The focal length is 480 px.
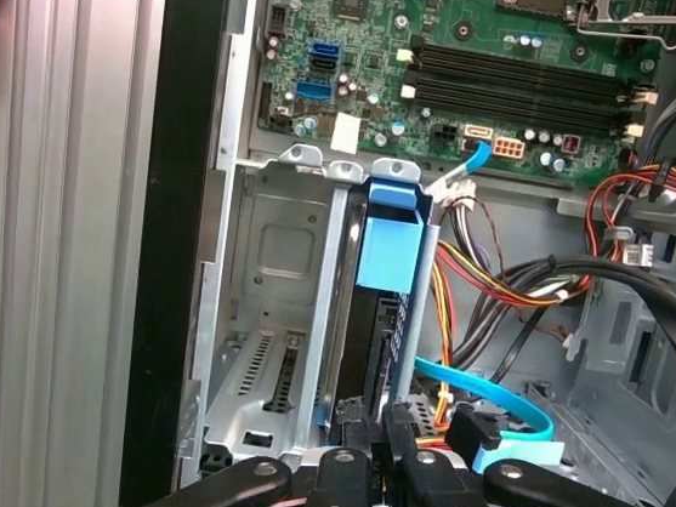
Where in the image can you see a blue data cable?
(509, 394)

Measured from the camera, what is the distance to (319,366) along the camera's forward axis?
0.193 metres

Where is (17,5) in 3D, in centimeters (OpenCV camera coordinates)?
(-21.3, -16.5, 31.3)

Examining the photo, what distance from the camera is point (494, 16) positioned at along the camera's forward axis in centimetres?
30.0

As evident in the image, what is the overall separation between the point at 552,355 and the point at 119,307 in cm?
31.9

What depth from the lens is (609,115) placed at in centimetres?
30.4

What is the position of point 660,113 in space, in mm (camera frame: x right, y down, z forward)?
(214, -93, 314)

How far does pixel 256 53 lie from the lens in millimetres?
293

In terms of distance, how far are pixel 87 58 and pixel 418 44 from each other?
0.219m

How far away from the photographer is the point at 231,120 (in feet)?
0.531

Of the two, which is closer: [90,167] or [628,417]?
[628,417]

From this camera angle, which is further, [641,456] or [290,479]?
[641,456]

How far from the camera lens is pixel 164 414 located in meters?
0.173

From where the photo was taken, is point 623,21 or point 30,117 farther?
point 30,117

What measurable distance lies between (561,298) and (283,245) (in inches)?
7.21

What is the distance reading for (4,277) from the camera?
345mm

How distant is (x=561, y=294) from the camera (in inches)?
11.29

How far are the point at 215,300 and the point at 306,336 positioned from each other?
0.174 meters
